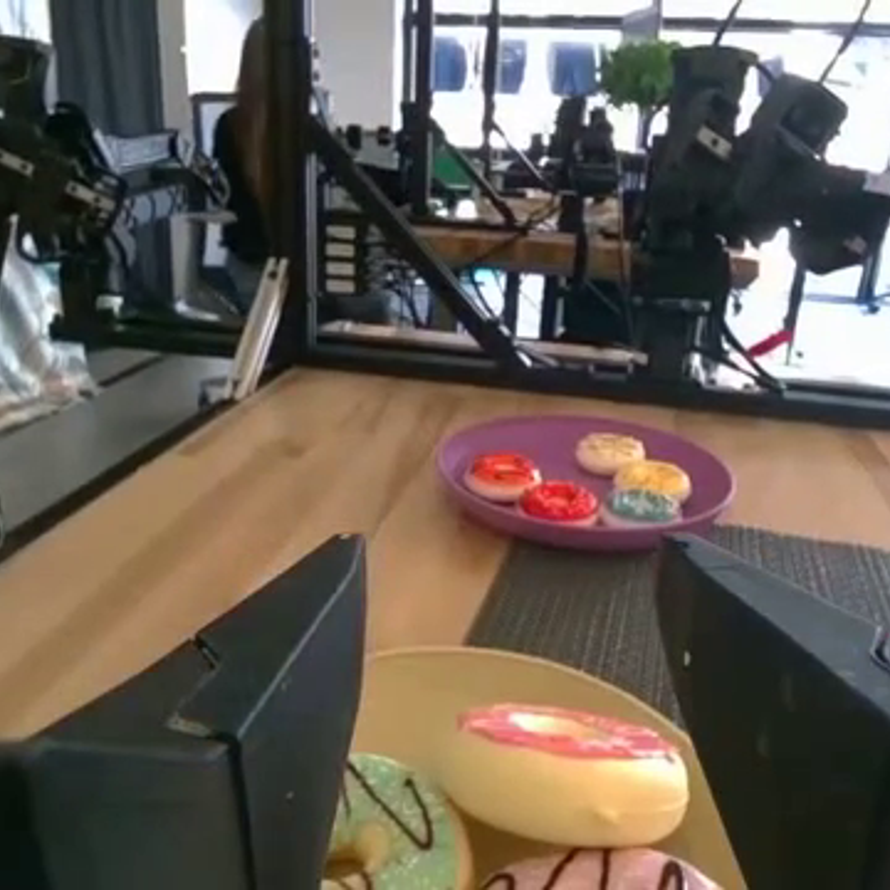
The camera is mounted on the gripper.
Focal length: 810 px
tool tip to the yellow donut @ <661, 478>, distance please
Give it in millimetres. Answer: 433mm
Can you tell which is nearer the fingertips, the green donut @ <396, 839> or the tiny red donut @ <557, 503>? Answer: the green donut
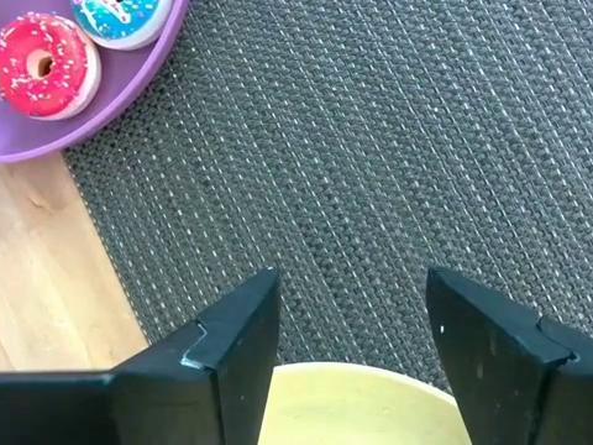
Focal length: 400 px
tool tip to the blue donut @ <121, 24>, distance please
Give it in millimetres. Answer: 162mm
